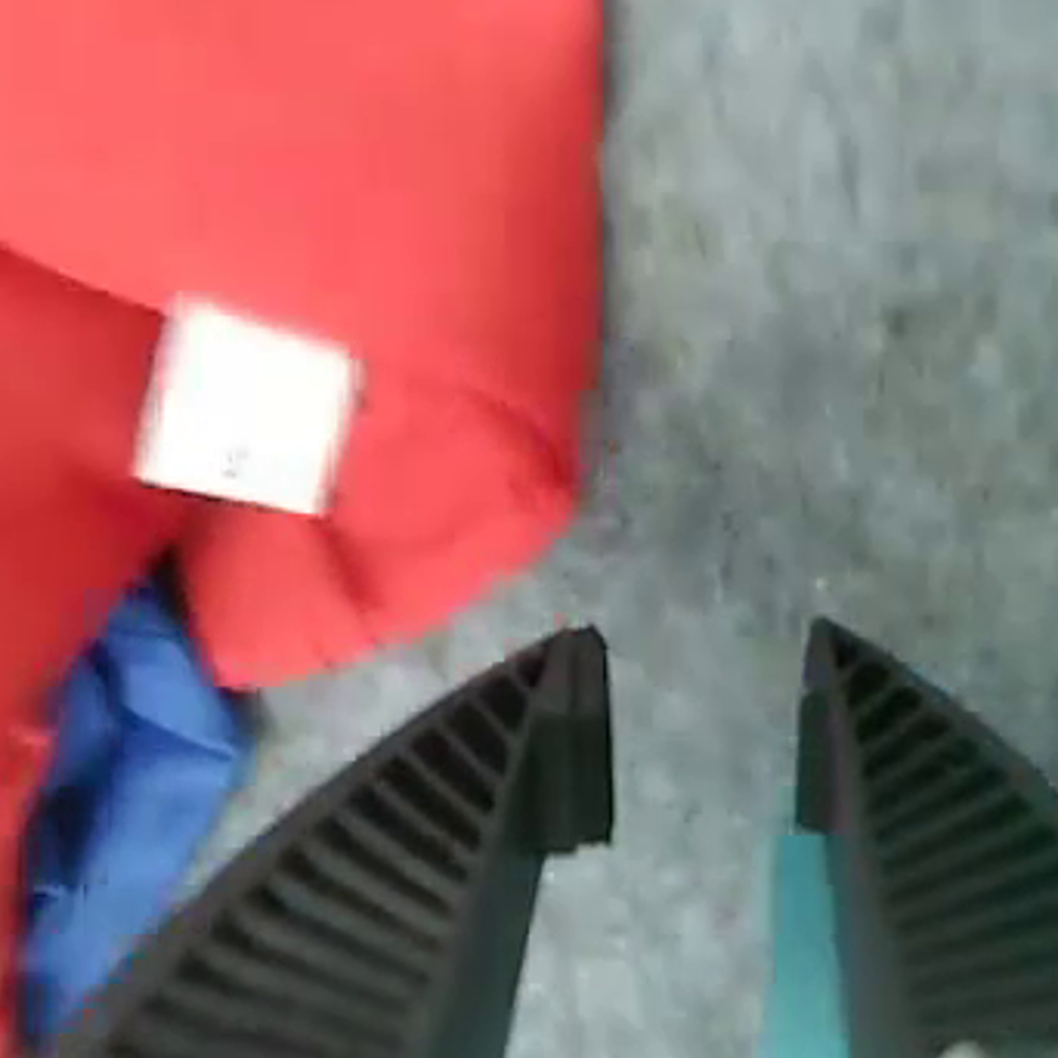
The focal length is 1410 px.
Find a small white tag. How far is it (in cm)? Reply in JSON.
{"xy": [245, 409], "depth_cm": 15.4}
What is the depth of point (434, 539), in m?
0.16
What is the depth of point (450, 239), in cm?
15.6
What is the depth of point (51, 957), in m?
0.16
